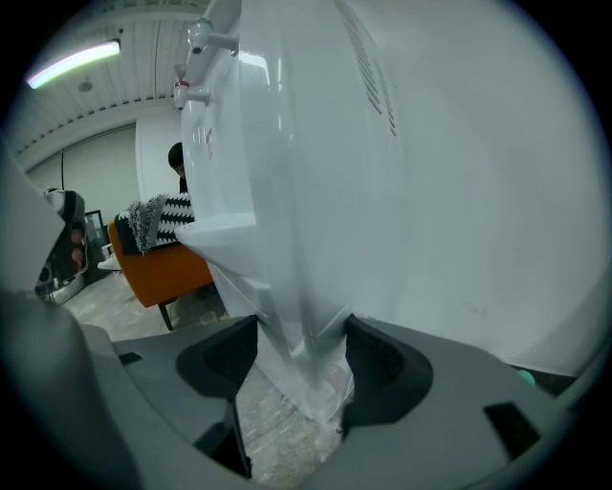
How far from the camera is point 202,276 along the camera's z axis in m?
0.565

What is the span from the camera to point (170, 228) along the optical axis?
16.37 inches

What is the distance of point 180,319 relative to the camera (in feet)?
1.776

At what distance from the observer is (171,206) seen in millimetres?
418

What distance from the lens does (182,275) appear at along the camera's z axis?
501mm

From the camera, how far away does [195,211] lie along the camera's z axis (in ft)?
0.744

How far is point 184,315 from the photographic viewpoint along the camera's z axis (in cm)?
56.7

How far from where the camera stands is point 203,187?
0.691 feet

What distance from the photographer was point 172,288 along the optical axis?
1.561 ft
